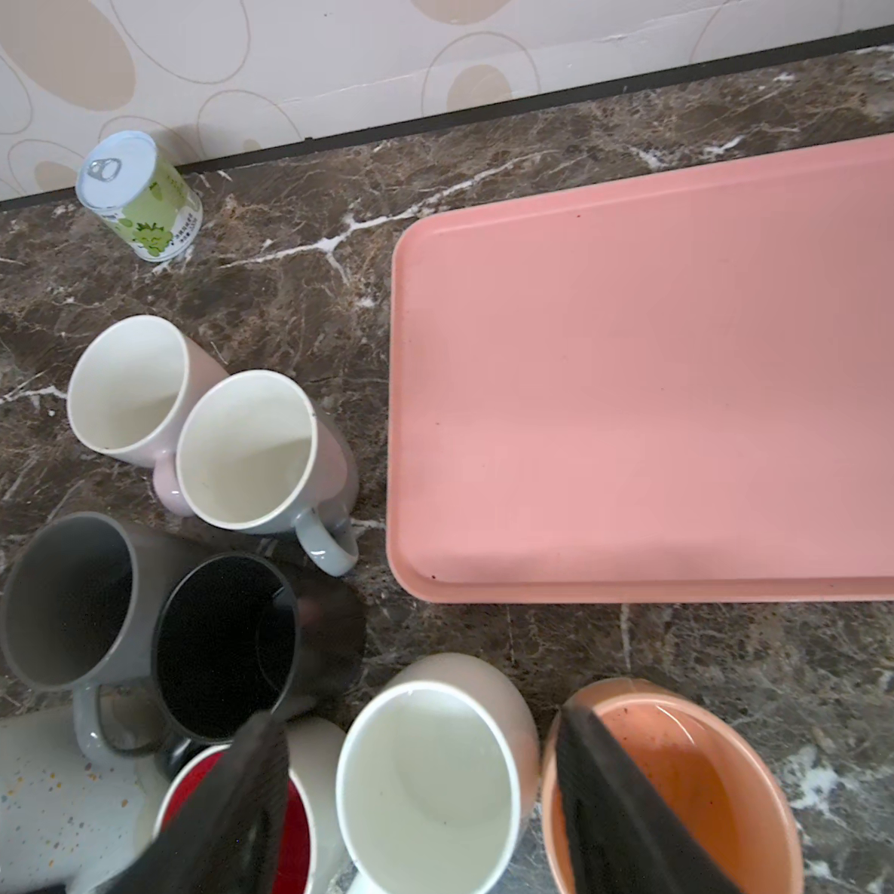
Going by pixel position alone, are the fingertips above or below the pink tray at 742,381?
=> In the 2D image, the fingertips are below the pink tray at 742,381.
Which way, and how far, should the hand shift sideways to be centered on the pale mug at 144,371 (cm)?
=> Estimate: 17.5 centimetres to the left.
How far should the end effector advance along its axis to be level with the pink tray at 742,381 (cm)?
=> Around 23.1 centimetres forward.
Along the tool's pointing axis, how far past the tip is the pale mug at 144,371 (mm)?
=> Looks like 251 millimetres.
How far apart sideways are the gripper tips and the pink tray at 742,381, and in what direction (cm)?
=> From here, 20.0 centimetres to the right.
